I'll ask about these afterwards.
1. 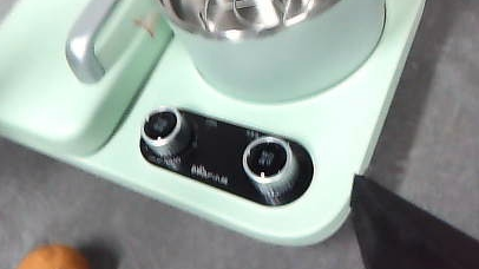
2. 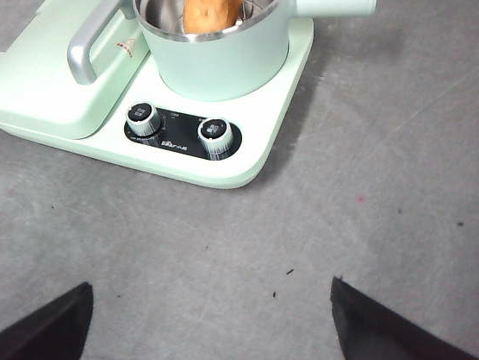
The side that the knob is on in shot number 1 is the left.
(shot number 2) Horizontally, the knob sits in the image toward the left.
